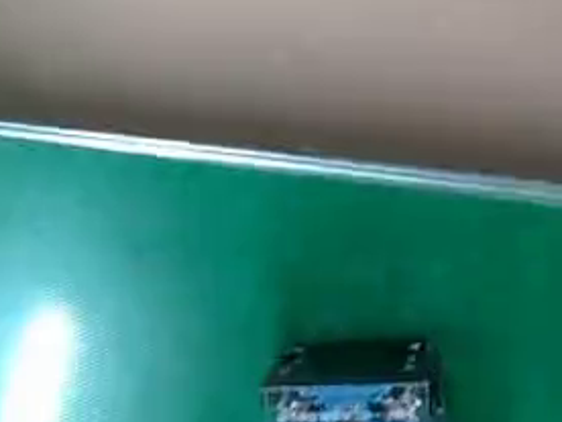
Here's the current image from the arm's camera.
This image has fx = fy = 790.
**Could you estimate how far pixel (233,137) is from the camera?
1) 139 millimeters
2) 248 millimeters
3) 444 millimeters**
2)

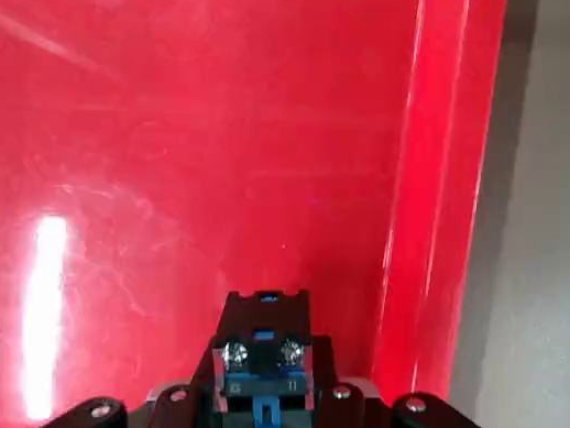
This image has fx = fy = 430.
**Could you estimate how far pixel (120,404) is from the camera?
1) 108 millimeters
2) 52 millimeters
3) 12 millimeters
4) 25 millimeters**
1)

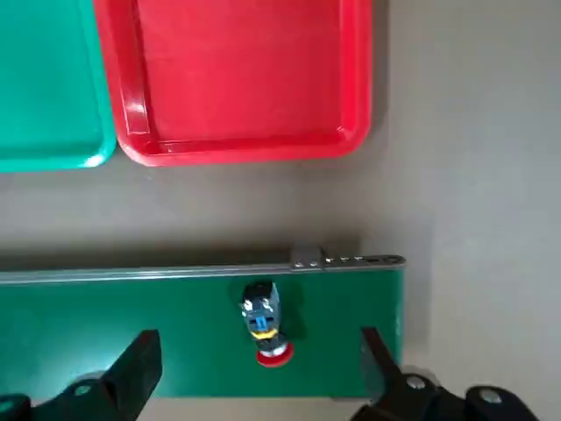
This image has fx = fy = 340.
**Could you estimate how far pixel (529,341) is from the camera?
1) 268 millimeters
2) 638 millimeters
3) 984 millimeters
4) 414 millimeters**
4)

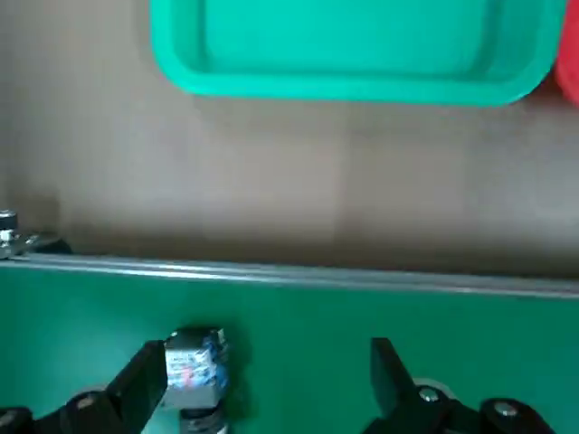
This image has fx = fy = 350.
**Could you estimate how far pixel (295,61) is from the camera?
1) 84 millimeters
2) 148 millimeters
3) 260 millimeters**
3)

